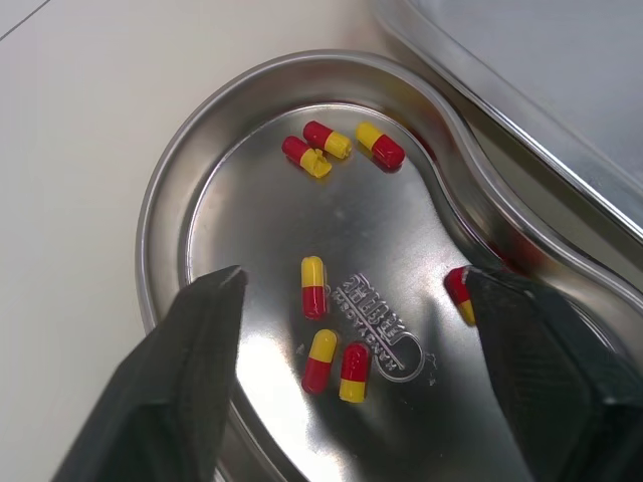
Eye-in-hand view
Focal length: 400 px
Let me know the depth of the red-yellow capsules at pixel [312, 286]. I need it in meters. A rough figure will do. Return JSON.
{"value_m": 0.13}

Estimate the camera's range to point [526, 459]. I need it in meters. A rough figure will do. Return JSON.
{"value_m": 0.08}

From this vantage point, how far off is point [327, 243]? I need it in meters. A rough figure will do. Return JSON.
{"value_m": 0.14}

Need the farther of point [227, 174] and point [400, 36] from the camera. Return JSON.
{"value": "point [227, 174]"}

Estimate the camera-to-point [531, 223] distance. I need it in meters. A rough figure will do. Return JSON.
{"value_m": 0.11}

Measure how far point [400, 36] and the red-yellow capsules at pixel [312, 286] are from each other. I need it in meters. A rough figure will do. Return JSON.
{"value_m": 0.09}

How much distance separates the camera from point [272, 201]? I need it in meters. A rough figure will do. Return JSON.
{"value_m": 0.15}

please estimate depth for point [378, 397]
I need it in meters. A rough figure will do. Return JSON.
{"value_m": 0.12}

